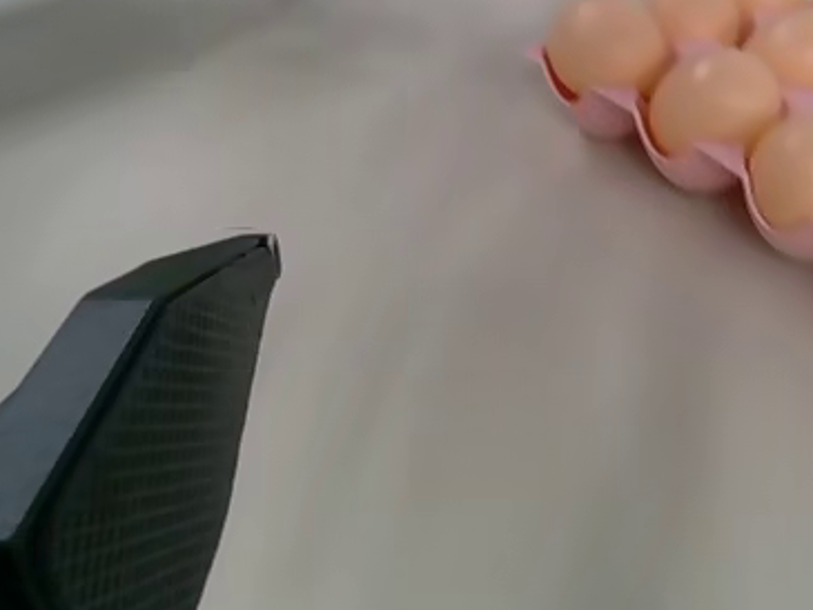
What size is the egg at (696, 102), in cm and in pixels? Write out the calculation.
Actual size ≈ 4.3 cm
Edges: (649, 107), (779, 94)
Apparent size = √((779 − 649)² + (107 − 94)²) = 131 px
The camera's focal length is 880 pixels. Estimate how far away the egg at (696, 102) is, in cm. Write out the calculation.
Distance = focal length × actual size ÷ apparent size = 880 × 4.3 ÷ 131 = 28.9 cm
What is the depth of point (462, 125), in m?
0.339
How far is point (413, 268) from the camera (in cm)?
27.9
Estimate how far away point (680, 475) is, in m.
0.224
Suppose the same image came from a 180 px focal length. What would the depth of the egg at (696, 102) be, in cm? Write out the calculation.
Distance = focal length × actual size ÷ apparent size = 180 × 4.3 ÷ 131 = 5.9 cm
